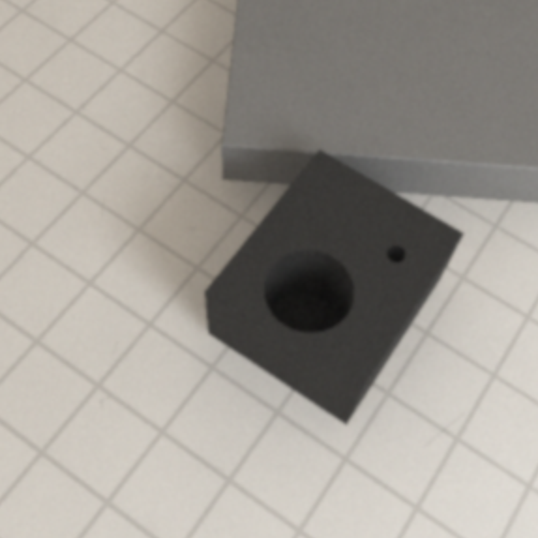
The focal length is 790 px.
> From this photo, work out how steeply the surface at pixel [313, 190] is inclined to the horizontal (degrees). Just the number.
0
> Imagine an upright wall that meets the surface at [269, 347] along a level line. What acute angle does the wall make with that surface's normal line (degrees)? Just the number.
90
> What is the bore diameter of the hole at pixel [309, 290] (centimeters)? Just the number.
4
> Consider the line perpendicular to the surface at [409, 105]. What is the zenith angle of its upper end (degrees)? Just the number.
0
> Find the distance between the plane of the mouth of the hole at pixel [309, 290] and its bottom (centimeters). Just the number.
4
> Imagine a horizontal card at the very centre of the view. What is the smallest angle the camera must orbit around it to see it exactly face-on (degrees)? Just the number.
27
